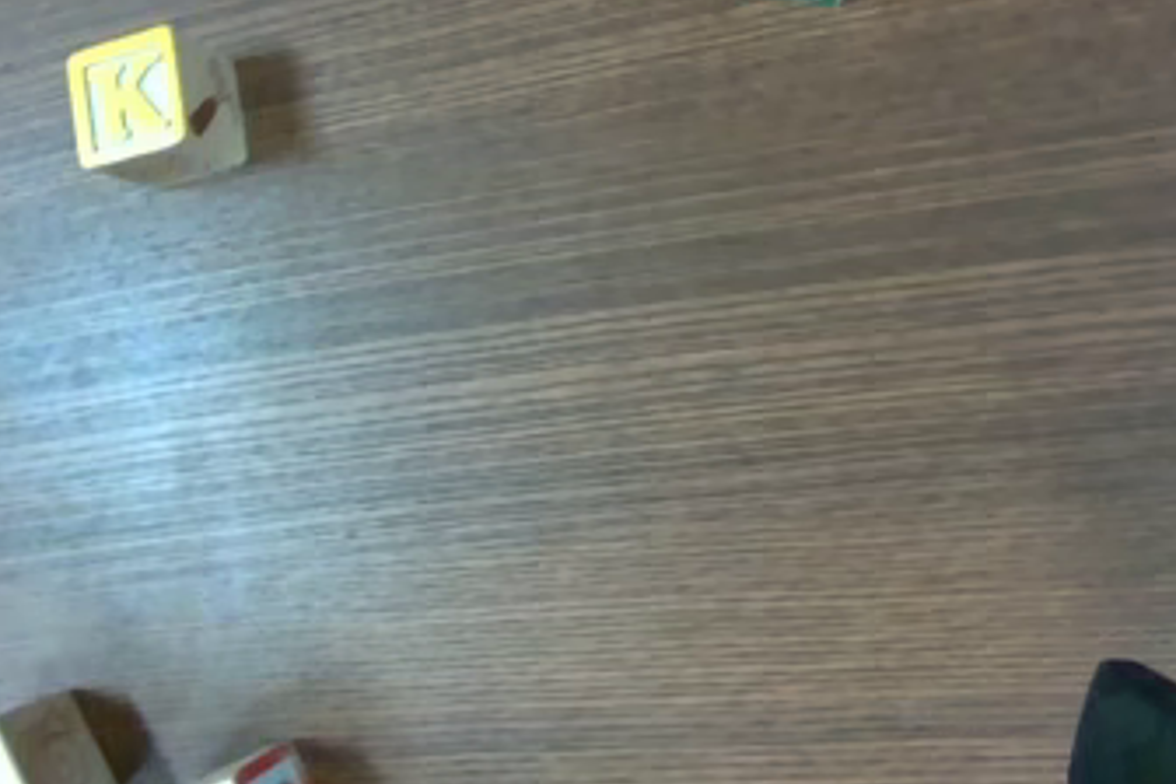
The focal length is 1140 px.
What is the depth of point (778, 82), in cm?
26.0
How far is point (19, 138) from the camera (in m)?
0.31
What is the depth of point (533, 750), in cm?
26.3
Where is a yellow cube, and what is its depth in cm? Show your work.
Position in the image: (155, 89)
Endpoints: (76, 116), (235, 94)
Size in the image = sqrt((235 - 76)^2 + (116 - 94)^2) = 161 px
Actual size: about 3.8 cm
Depth = focal length * actual size / size in the image = 1140 * 3.8 / 161 = 26.9 cm
